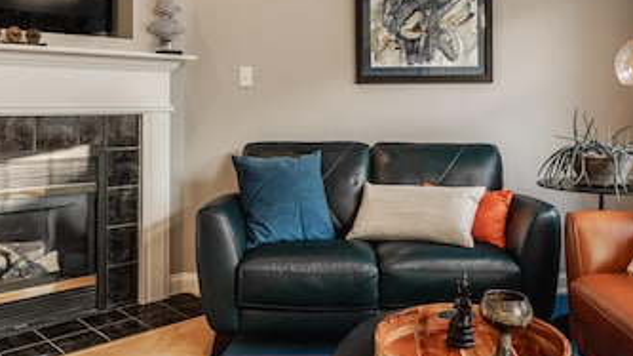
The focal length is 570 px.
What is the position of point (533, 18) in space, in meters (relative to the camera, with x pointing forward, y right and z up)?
(3.15, 1.26, 0.93)

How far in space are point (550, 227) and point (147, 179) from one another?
6.78 feet

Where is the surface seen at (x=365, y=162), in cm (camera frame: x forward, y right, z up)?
(304, 27, 9)

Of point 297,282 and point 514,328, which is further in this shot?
point 297,282

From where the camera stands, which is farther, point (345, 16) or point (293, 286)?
point (345, 16)

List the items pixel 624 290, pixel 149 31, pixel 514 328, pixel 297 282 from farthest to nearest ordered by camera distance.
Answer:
pixel 149 31
pixel 297 282
pixel 624 290
pixel 514 328

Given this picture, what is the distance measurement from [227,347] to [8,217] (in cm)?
128

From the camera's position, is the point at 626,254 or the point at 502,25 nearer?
the point at 626,254

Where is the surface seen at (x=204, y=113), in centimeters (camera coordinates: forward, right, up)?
(332, -64, 38)

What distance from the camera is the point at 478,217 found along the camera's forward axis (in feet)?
8.83

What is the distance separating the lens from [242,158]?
281 cm

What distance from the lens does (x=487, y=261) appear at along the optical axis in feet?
7.90

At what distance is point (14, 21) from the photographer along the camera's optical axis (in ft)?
9.28

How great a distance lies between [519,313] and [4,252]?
2.51 meters

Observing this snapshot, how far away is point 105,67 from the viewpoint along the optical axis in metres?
2.94

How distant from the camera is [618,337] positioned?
1.72m

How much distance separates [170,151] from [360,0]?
4.53 ft

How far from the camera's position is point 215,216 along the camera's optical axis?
244 cm

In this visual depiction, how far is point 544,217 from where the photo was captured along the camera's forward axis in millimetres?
2391

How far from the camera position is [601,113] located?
10.4 ft

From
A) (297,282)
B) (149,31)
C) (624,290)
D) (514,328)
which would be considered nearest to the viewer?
(514,328)

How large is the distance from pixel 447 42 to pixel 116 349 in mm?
2303

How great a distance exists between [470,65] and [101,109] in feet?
6.62
